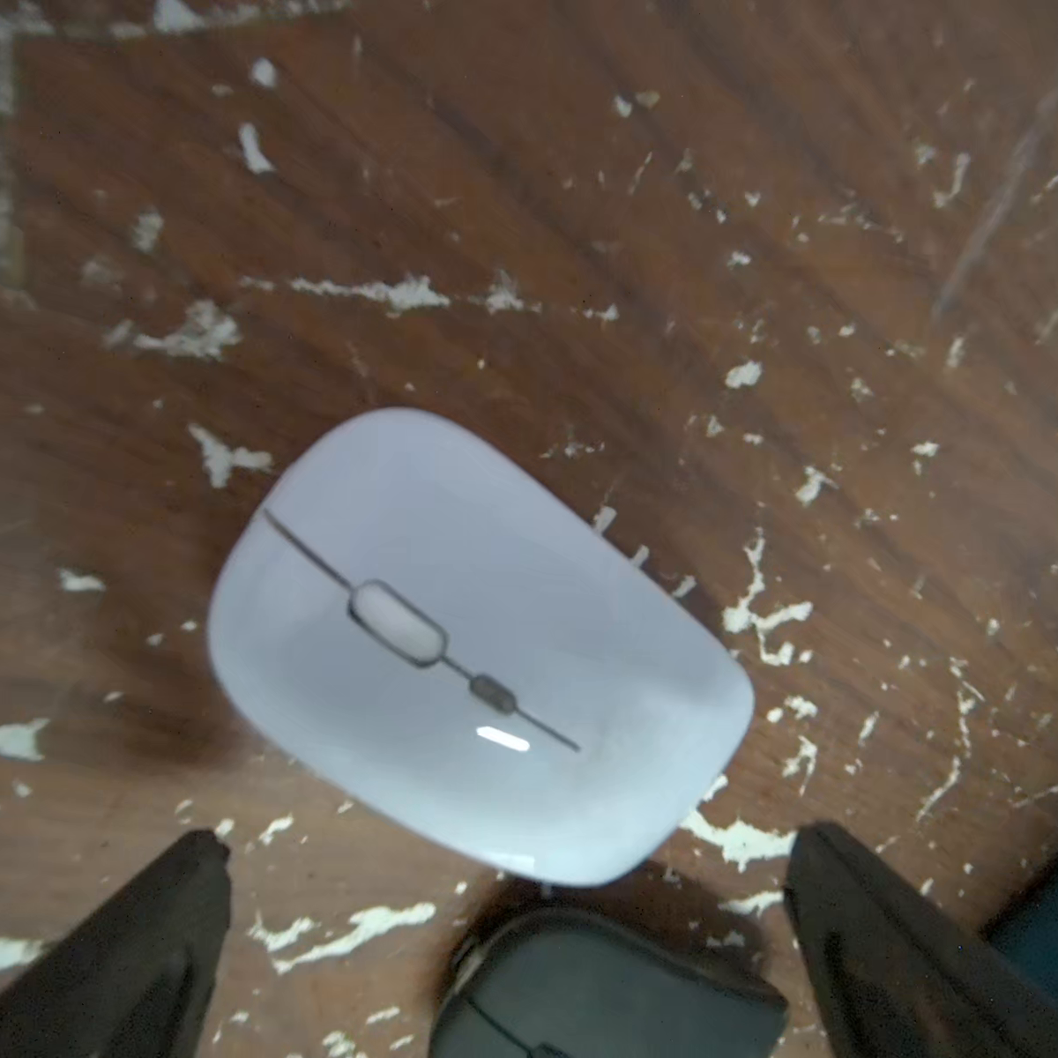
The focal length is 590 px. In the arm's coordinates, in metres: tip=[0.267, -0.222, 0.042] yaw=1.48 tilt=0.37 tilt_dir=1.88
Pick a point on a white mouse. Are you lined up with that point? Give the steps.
White mouse: at (447, 648)
Spot straight below the gripper: (483, 823)
Gap right in the image ≈ -0.005 m
Gap up in the image ≈ 0.033 m
Image right, in the arm's axes = (cos(yaw), sin(yaw)) = (cos(1.48), sin(1.48)) = (0.091, 0.996)
Image up, in the arm's axes = (-sin(yaw), cos(yaw)) = (-0.996, 0.091)
Move = gap right · image right + gap up · image up = -0.005 · (0.091, 0.996) + 0.033 · (-0.996, 0.091) = (-0.033, -0.002) m
Goal = tip + move = (0.267, -0.222) + (-0.033, -0.002) = (0.234, -0.224) m
Length of the move = √((-0.033)² + (-0.002)²) = 0.033 m
Lined up (within 0.02 m)? 0.033 ≥ 0.02, so no
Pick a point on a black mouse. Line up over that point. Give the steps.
Black mouse: at (564, 986)
Spot straight below the gripper: (483, 823)
Gap right in the image ≈ 0.019 m
Gap up in the image ≈ -0.050 m
Image right, in the arm's axes = (cos(yaw), sin(yaw)) = (cos(1.48), sin(1.48)) = (0.091, 0.996)
Image up, in the arm's axes = (-sin(yaw), cos(yaw)) = (-0.996, 0.091)
Move = gap right · image right + gap up · image up = 0.019 · (0.091, 0.996) + (-0.050) · (-0.996, 0.091) = (0.052, 0.014) m
Goal = tip + move = (0.267, -0.222) + (0.052, 0.014) = (0.319, -0.208) m
Length of the move = √(0.052² + 0.014²) = 0.054 m
Already lined up (within 0.02 m)? 0.054 ≥ 0.02, so no
